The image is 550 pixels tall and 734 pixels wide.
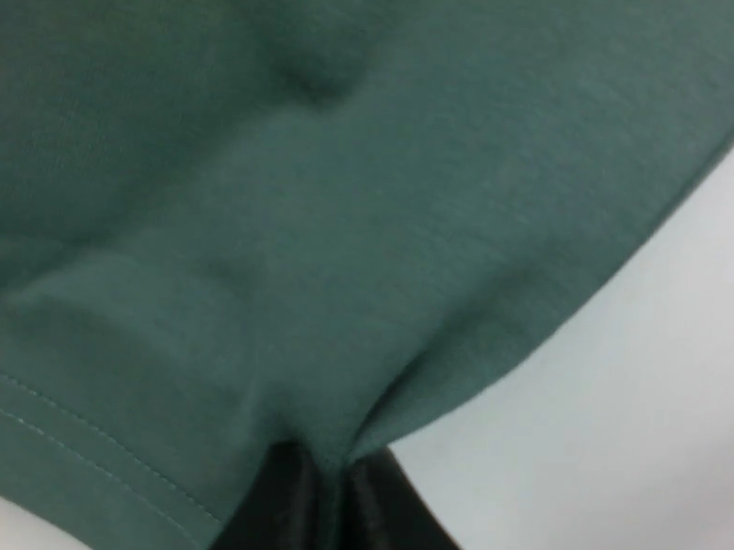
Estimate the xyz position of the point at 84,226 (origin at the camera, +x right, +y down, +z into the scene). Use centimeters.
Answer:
(-4.9, -0.8, 14.6)

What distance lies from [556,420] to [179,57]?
3.75 inches

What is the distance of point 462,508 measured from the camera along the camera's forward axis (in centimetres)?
17.2

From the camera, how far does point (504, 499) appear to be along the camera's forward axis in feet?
0.563

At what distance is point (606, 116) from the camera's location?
134mm

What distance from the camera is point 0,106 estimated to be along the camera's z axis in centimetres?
13.5

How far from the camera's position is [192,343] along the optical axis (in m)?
0.148

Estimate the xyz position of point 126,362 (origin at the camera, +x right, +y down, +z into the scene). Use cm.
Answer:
(-4.3, 1.6, 15.1)

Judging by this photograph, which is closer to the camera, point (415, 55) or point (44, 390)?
point (415, 55)

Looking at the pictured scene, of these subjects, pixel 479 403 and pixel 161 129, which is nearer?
pixel 161 129

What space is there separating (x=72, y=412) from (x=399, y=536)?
3.57 inches

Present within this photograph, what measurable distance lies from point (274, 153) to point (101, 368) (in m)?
0.051

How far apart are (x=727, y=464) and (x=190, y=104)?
0.400ft

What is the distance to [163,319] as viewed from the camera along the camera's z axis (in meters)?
0.148

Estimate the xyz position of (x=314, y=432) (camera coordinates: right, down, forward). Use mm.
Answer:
(-8, 23, 123)

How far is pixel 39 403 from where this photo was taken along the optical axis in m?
0.157

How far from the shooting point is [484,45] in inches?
5.26

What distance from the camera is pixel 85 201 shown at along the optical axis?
0.143 metres

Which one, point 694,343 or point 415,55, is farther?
point 694,343

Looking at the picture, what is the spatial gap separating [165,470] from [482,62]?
0.093m

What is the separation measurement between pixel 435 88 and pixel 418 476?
0.076 m
